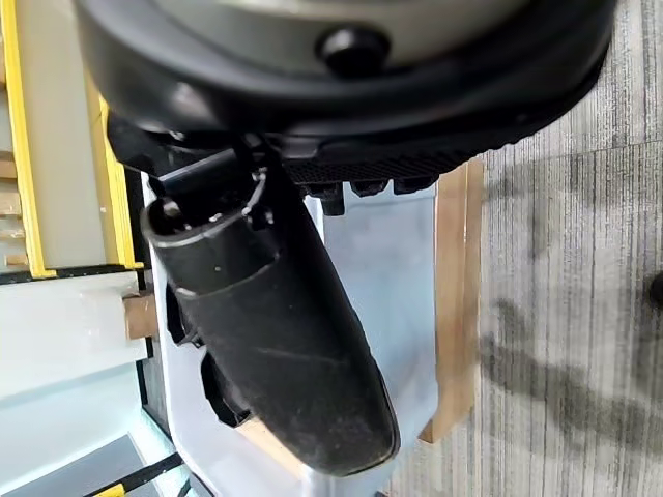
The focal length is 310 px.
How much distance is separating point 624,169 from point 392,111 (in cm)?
58.4

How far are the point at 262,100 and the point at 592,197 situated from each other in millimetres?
602

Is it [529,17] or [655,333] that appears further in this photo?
[655,333]

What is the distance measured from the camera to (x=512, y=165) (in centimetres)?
55.1

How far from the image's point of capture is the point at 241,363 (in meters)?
0.080

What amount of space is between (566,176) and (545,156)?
0.046 m

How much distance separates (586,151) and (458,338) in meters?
0.356

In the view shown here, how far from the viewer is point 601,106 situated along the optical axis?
0.467m

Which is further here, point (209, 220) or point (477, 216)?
point (477, 216)

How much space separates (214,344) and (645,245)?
1.998 feet

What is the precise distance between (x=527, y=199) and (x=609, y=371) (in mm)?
298

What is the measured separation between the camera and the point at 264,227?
6.6 centimetres

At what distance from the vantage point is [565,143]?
0.501 m

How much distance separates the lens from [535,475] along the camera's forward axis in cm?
56.6

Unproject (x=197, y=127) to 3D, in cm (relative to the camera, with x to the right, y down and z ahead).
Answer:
(-2.5, -2.5, 6.0)

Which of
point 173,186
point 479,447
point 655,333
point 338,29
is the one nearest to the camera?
point 338,29

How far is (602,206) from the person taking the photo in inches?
18.80

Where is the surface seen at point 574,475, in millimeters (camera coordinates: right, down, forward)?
(414, 368, 525)

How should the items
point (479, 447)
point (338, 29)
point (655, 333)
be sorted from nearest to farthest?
point (338, 29)
point (655, 333)
point (479, 447)

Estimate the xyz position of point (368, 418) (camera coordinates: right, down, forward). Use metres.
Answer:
(0.013, 0.053, 0.103)

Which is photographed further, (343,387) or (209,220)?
(343,387)

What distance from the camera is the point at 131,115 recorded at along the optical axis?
6.0cm

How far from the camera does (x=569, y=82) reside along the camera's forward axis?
0.063 meters
